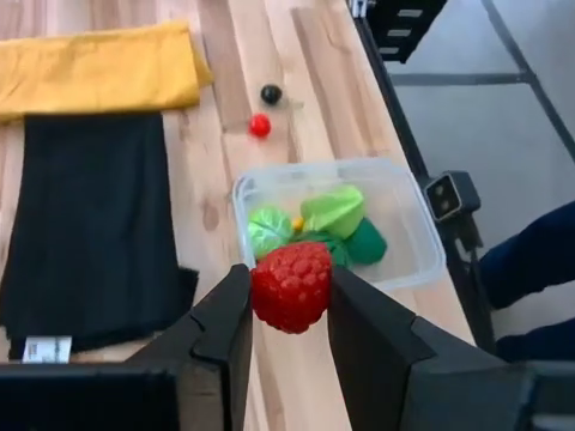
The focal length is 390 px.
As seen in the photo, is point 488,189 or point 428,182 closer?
point 428,182

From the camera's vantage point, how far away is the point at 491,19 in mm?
2183

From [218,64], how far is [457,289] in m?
0.387

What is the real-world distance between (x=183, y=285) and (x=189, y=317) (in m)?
0.291

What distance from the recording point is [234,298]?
0.082 m

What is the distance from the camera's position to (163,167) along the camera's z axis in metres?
0.395

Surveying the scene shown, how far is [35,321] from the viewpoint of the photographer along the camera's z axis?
1.023ft

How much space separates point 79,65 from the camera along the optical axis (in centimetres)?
42.8

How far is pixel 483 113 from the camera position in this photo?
1845mm

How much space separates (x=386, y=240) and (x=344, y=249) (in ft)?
0.216

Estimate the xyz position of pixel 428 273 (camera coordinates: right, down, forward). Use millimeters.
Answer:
(117, 49, 333)

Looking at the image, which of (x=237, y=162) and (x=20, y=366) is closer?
(x=20, y=366)

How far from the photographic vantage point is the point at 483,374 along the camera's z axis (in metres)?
0.045

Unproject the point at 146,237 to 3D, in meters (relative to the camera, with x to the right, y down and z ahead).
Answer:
(-0.133, 0.021, 0.357)

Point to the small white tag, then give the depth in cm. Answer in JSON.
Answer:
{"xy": [50, 348], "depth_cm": 30.9}

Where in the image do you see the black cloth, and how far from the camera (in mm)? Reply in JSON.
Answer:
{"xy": [90, 228], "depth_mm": 362}

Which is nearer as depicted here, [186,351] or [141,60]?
[186,351]

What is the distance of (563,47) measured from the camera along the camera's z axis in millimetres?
2206

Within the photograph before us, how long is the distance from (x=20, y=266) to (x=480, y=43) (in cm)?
232.9
